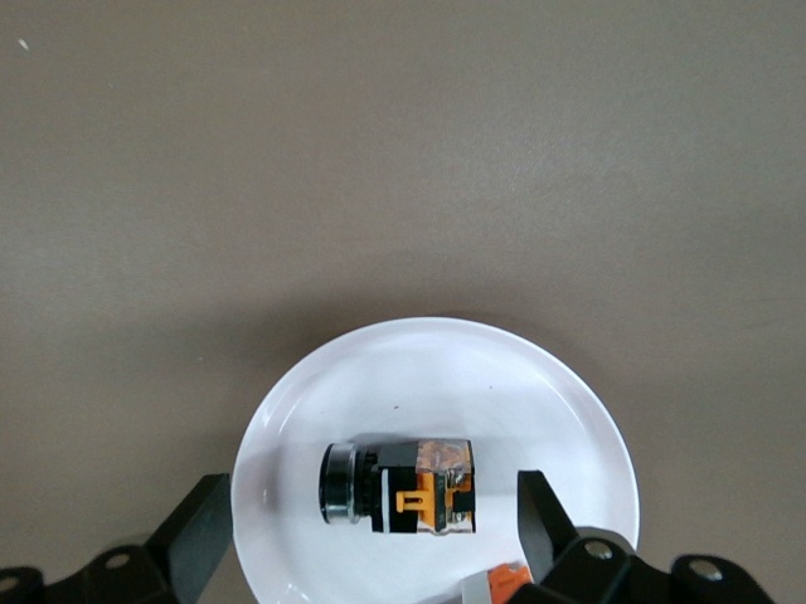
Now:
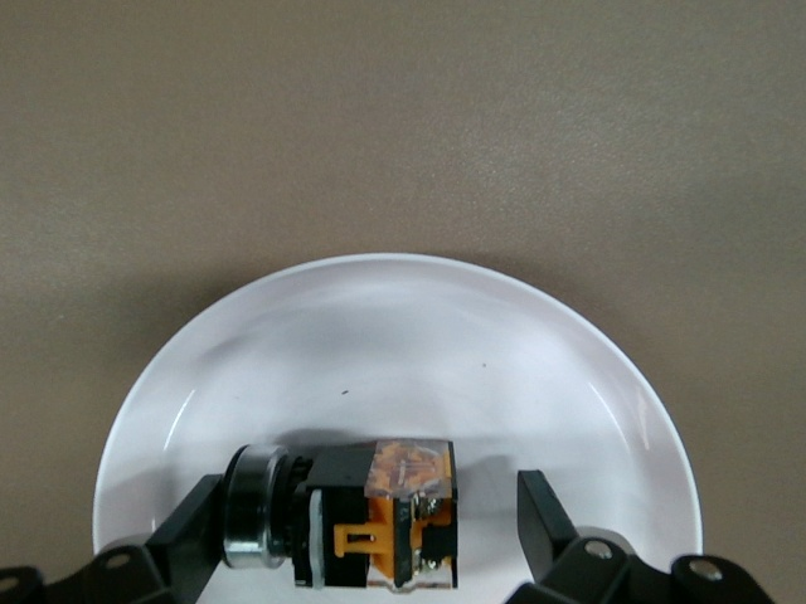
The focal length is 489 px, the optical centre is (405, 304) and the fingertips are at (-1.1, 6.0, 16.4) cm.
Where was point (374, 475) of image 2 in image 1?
[420, 460]
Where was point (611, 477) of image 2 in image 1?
[580, 464]
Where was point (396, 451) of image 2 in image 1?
[432, 446]
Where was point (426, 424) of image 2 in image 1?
[451, 427]
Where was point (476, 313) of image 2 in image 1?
[485, 353]
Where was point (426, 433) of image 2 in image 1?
[452, 434]
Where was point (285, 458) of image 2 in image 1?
[359, 452]
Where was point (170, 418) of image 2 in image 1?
[278, 428]
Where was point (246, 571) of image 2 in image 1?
[338, 526]
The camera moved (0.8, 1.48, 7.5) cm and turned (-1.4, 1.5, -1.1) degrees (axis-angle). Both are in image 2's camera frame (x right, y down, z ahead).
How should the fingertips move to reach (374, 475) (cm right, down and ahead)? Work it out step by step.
Same point in image 1: (420, 460)
Lens distortion: small
Corrected for the turn = (420, 460) rotated by (1.4, -1.5, 1.1) degrees = (404, 447)
Parallax in x = 404 - 374 = 30 px
Pixels from centre = 404 - 405 = -1 px
Depth = (focal length * move right - pixels from centre * move ahead) / parallax = (489 * 0.8 - (-1) * 7.5) / 30 = (391.2 - (-7.5)) / 30 = 398.7 / 30 = 13.3 cm
Right of the camera = (x - centre x) * depth / focal length = (374 - 405) * 13.3 / 489 = -0.8 cm
Down from the camera = (y - centre y) * depth / focal length = (475 - 304) * 13.3 / 489 = 4.7 cm
Offset = (right, down, depth) - fingertips = (-0.8, 4.7, 13.3) - (-1.1, 6.0, 16.4) = (0.3, -1.3, -3.1) cm
Between the fingers? maybe
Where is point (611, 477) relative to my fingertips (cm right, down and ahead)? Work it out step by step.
Same point in image 1: (580, 464)
Lens distortion: small
Corrected for the turn = (580, 464) rotated by (1.4, -1.5, 1.1) degrees = (561, 453)
Parallax in x = 561 - 611 = -50 px
Pixels from centre = 561 - 405 = 156 px
Depth = (focal length * move right - pixels from centre * move ahead) / parallax = (489 * 0.8 - 156 * 7.5) / (-50) = (391.2 - 1170) / (-50) = -778.8 / (-50) = 15.6 cm
Right of the camera = (x - centre x) * depth / focal length = (611 - 405) * 15.6 / 489 = 6.6 cm
Down from the camera = (y - centre y) * depth / focal length = (477 - 304) * 15.6 / 489 = 5.5 cm
Offset = (right, down, depth) - fingertips = (6.6, 5.5, 15.6) - (-1.1, 6.0, 16.4) = (7.7, -0.5, -0.8) cm
Between the fingers? no
